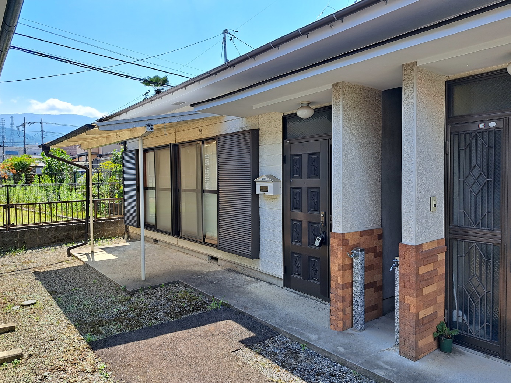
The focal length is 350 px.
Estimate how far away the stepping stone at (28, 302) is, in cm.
455.8
